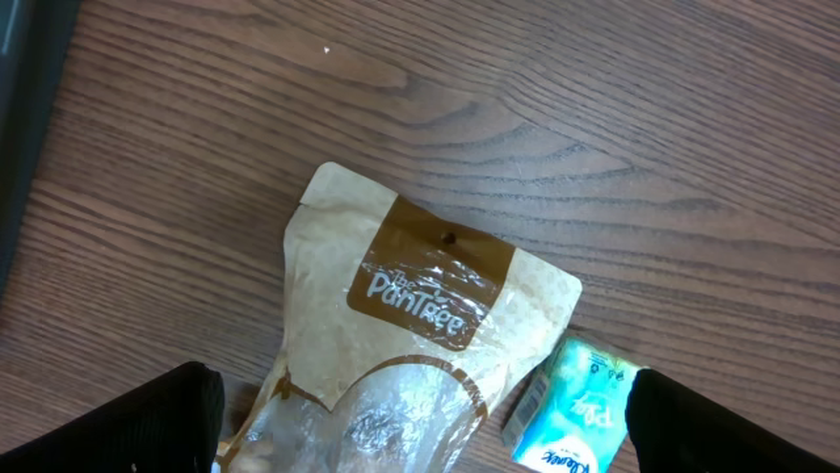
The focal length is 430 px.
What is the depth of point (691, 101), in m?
0.230
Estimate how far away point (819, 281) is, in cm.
24.4
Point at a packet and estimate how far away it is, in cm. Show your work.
Position in the image: (565, 432)
Edge pixels: (529, 385), (623, 438)
Apparent size = sqrt((623 - 529)**2 + (438 - 385)**2) = 108 px
Actual size ~ 5.5 cm
Depth = focal length * actual size / apparent size = 430 * 5.5 / 108 = 21.9 cm
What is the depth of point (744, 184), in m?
0.236
